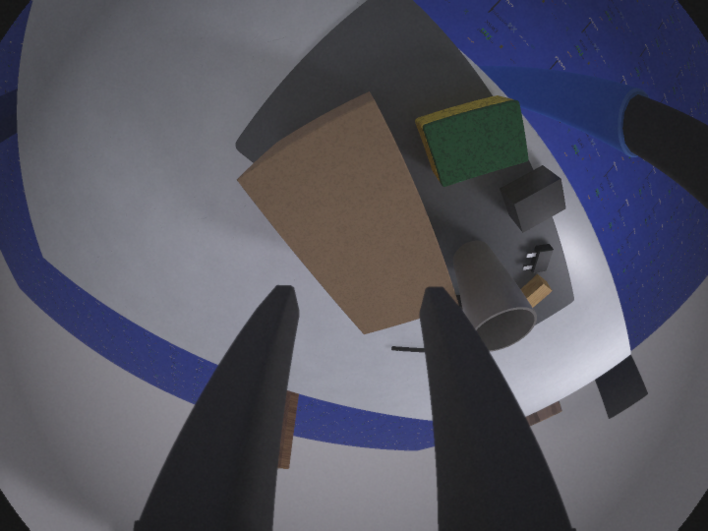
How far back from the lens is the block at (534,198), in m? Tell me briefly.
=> 0.206m, roughly.
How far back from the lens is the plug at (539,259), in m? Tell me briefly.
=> 0.283m, roughly.
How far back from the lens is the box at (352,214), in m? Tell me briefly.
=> 0.163m, roughly.
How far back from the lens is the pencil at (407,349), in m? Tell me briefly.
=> 0.437m, roughly.
